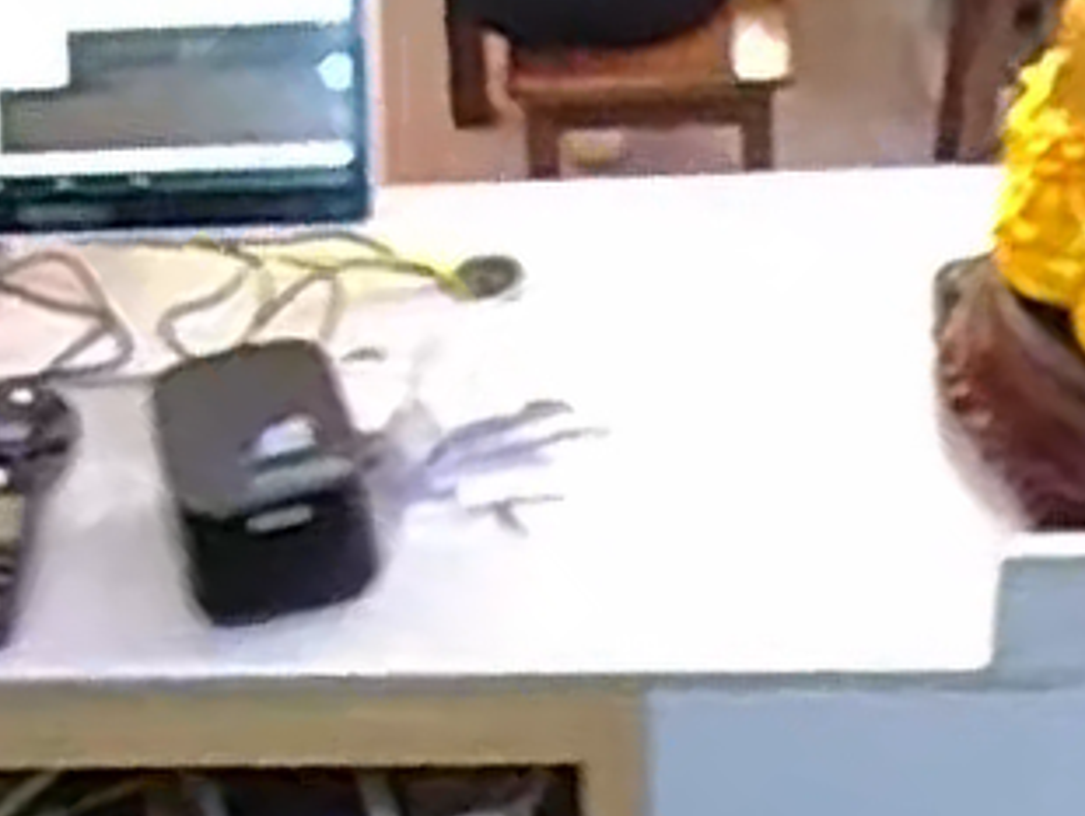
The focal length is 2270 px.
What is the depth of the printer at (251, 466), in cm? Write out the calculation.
Edge pixels: (240, 345), (304, 616)
Physical size ~ 16.2 cm
Size in pixels = sqrt((304 - 240)**2 + (616 - 345)**2) = 278 px
Depth = focal length * physical size / size in pixels = 2270 * 16.2 / 278 = 132.3 cm
